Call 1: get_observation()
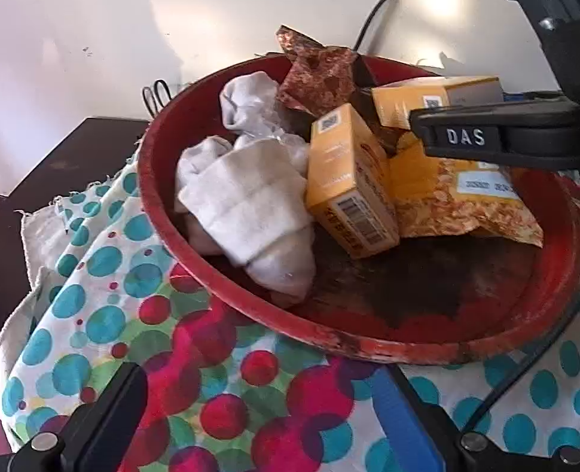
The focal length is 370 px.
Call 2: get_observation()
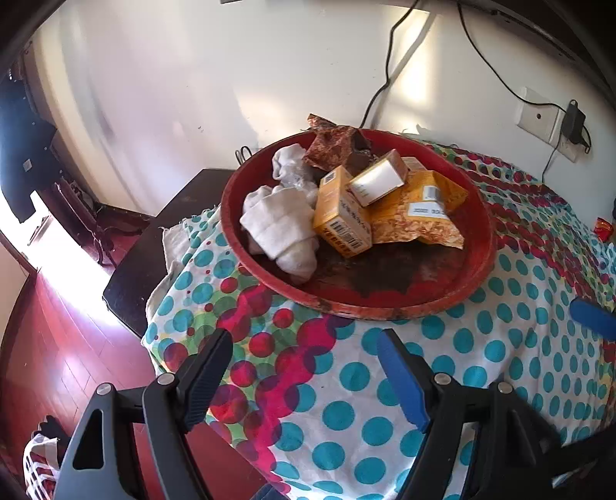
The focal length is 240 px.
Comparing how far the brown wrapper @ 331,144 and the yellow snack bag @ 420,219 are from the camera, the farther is the brown wrapper.
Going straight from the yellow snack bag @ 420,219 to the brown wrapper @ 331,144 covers 144 mm.
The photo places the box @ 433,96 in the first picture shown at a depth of 185 mm.
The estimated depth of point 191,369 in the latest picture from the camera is 76 mm.
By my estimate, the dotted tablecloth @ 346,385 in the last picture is 165 mm from the camera.
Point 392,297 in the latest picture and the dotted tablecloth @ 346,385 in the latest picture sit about 88 mm from each other.
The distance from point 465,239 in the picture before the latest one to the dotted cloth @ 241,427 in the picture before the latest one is 188 mm.
